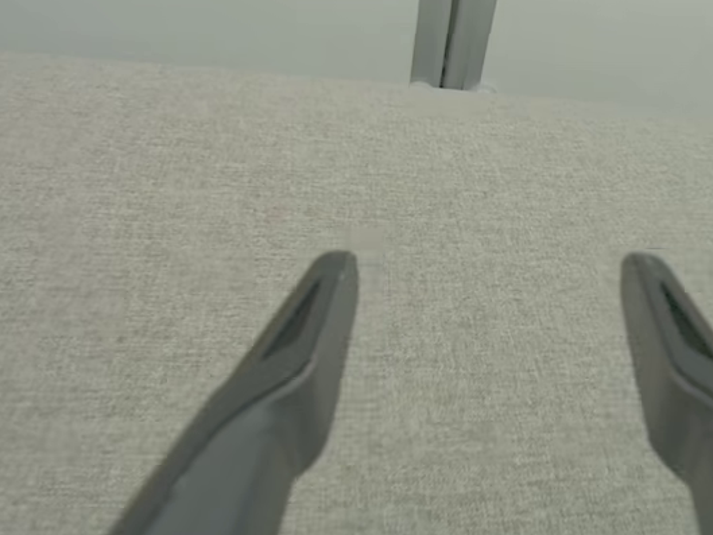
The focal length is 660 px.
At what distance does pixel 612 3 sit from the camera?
0.63m

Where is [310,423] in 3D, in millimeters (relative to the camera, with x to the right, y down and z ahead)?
(-5, 20, 86)

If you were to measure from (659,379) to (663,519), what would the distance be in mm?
117

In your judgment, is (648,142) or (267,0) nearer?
(648,142)

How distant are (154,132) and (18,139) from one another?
0.05 metres

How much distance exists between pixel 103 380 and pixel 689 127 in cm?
35.3

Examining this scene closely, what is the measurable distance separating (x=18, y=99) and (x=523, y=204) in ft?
0.78

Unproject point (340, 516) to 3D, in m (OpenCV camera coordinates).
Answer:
(-0.003, 0.063, 0.171)

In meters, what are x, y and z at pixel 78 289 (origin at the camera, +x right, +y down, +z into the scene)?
(-0.087, 0.007, 0.225)

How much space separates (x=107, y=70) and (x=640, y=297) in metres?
0.34

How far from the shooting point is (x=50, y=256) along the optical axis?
237mm

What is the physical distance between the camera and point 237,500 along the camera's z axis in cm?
7.2

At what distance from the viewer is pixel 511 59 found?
0.67 metres

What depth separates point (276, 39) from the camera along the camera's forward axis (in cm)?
64.7

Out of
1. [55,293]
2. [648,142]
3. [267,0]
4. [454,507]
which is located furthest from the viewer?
[267,0]

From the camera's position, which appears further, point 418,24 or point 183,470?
point 418,24

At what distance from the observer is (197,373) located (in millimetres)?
202

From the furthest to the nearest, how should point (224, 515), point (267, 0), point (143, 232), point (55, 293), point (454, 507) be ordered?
point (267, 0)
point (143, 232)
point (55, 293)
point (454, 507)
point (224, 515)

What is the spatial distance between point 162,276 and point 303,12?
469mm

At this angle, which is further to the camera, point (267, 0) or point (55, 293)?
point (267, 0)

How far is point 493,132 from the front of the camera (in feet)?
1.11

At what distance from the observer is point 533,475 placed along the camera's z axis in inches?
7.12

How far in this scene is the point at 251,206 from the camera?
0.26 meters
